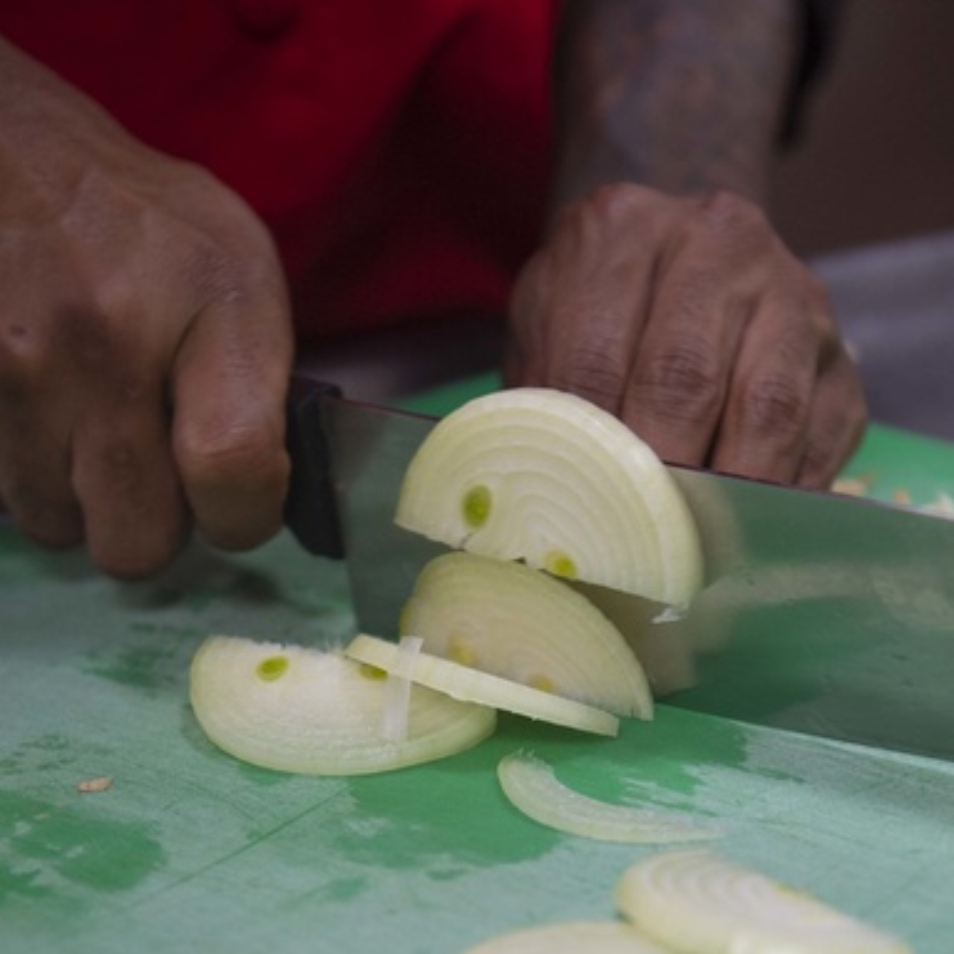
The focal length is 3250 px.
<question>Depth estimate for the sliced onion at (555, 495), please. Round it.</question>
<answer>24 inches from the camera.</answer>
